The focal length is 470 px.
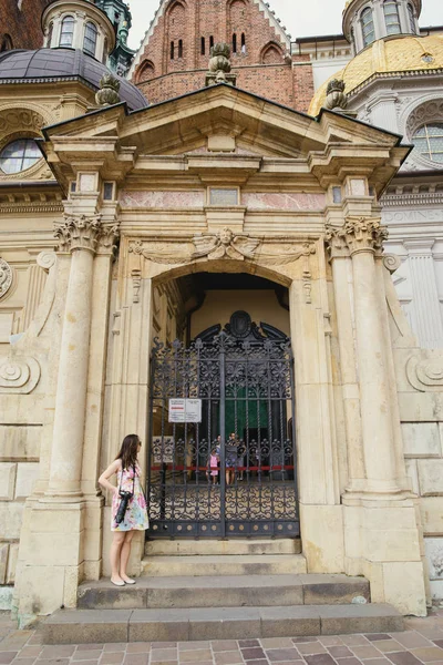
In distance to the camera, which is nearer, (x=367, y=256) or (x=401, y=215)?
(x=367, y=256)

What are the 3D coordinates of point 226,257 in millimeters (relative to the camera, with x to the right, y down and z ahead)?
(70, -1052, 6609)

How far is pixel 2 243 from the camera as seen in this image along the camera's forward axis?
1230 centimetres

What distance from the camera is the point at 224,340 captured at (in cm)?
668

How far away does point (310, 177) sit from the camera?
22.5ft

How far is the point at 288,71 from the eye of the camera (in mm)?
24969

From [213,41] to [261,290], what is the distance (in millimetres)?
19759

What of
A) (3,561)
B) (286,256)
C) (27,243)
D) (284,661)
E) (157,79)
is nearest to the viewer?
(284,661)

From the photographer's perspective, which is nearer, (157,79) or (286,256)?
(286,256)

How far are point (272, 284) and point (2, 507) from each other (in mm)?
10154

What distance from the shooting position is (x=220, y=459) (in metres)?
6.10

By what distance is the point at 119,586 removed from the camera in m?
5.05

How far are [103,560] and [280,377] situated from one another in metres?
3.18

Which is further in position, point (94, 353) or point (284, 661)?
point (94, 353)

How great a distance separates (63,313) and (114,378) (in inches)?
43.3

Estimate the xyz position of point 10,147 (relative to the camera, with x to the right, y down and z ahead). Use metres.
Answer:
(-6.73, -5.88, 14.99)

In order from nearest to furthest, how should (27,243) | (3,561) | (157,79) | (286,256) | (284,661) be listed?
(284,661), (3,561), (286,256), (27,243), (157,79)

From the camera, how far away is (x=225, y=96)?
6816 millimetres

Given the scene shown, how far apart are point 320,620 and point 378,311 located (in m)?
3.58

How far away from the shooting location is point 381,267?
6562 mm

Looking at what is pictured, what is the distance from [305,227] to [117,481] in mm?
4231

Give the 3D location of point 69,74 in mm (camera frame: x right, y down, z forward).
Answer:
(-4826, -8160, 14891)

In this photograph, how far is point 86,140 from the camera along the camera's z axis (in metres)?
6.39
